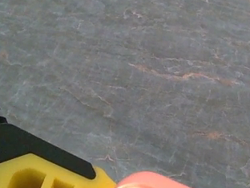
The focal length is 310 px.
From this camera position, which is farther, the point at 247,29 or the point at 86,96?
the point at 247,29

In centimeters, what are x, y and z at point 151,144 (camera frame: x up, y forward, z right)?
(-7.2, 44.1, 3.9)

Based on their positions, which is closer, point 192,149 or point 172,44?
point 192,149

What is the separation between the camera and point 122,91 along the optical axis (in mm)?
501

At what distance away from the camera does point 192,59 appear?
20.56 inches

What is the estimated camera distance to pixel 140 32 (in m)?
0.569

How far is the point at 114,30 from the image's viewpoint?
579mm

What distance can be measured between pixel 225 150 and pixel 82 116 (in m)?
0.216

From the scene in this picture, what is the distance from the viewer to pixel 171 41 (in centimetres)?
55.0

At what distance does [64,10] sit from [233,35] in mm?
321

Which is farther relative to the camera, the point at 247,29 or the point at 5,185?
the point at 247,29

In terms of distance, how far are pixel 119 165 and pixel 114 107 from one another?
0.095 meters

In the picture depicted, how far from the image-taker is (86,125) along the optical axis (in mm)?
473

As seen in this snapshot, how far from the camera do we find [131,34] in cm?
56.9

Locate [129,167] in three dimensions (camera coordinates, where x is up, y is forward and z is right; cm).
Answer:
(-10.0, 42.6, 0.7)

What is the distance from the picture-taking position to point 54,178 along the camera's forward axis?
0.113 metres

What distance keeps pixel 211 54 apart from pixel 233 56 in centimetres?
3.7

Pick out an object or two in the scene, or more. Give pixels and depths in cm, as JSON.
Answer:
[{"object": "grey tabletop", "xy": [233, 63], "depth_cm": 50.7}]
